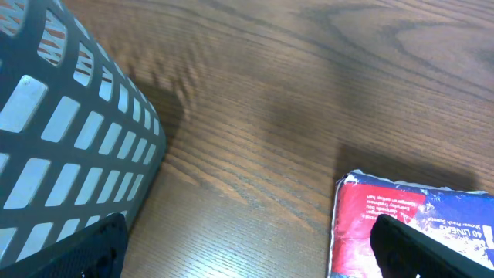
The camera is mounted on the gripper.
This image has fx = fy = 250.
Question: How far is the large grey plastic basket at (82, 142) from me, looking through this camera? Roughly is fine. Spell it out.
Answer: One hundred fifty-two millimetres

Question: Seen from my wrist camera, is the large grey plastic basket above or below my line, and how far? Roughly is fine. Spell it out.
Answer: Up four millimetres

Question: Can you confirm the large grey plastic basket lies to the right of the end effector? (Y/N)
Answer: N

